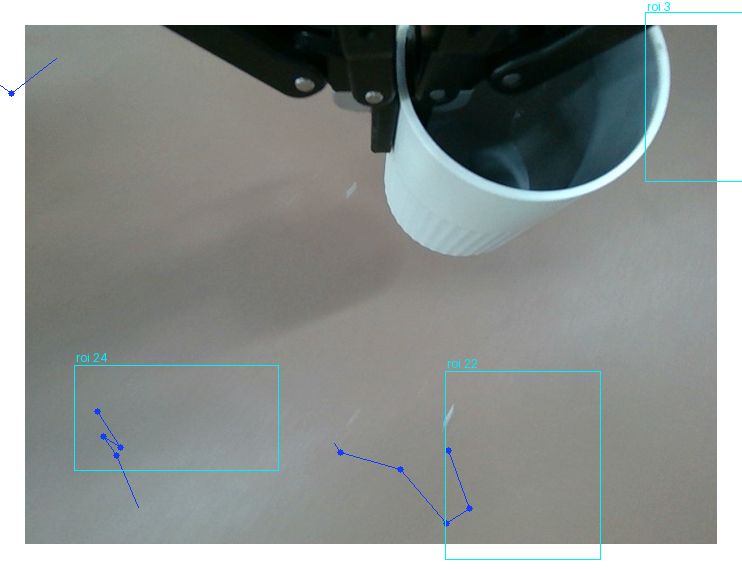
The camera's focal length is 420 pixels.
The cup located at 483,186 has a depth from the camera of 12.4 cm.
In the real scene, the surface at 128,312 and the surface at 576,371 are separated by 31.4 cm, point to point.
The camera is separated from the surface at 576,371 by 28.5 cm.
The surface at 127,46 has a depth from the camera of 33.4 cm.
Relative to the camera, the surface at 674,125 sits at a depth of 33.0 cm.
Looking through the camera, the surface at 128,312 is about 29.0 cm away.
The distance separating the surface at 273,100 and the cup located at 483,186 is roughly 25.8 cm.
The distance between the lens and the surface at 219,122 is 32.2 cm.
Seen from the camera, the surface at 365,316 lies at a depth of 29.2 cm.
